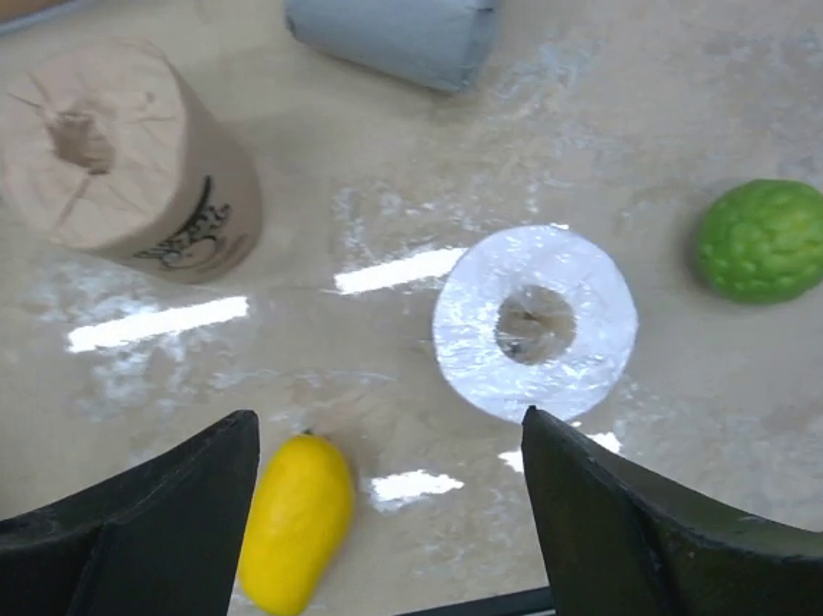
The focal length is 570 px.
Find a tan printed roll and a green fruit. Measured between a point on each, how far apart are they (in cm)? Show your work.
Tan printed roll: pixel (120, 166), depth ≈ 27.5 cm
Green fruit: pixel (773, 237), depth ≈ 31.0 cm
Gap in the image plane ≈ 34.4 cm
Depth gap = 31.0 − 27.5 = 3.5 cm
Distance = √(gap in the image plane² + depth gap²) = √(34.4² + 3.5²) = 34.6 cm
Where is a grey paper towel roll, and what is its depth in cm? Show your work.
Position in the image: (432, 44)
Edges: (312, 46), (490, 46)
Apparent span = 490 − 312 = 178 px
Real span ≈ 10.6 cm
Distance from the camera = focal length × real span ÷ apparent span = 570 × 10.6 ÷ 178 = 33.9 cm
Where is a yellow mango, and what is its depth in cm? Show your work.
Position in the image: (301, 515)
Edges: (267, 612), (324, 441)
Apparent span = √((324 − 267)² + (612 − 441)²) = 180 px
Real span ≈ 11.3 cm
Distance from the camera = focal length × real span ÷ apparent span = 570 × 11.3 ÷ 180 = 35.8 cm
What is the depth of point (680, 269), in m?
0.375
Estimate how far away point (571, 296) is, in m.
0.277
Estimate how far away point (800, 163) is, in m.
0.370
